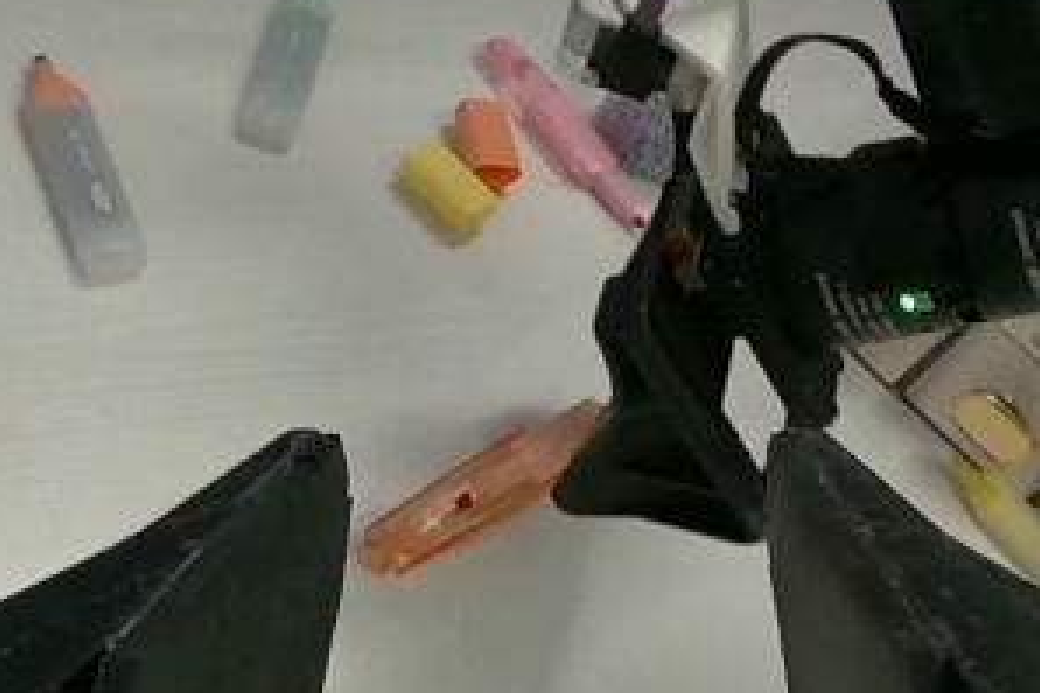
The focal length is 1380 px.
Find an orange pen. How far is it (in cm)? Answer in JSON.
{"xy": [505, 477], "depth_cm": 50.0}
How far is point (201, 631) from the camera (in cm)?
9.8
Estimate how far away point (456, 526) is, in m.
0.483
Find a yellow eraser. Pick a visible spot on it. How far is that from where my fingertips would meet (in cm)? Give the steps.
Where the fingertips would meet: at (551, 452), depth ≈ 14.9 cm
Yellow eraser: at (435, 180), depth ≈ 56.3 cm
Ahead = object depth - fingertip depth = 56.3 - 14.9 = 41.4 cm
Right of the fingertips ≈ -6.3 cm
Down from the fingertips ≈ -6.7 cm
Total distance = √(ahead² + right² + down²) = √(41.4² + (-6.3)² + (-6.7)²) = 42.4 cm
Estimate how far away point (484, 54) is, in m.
0.640
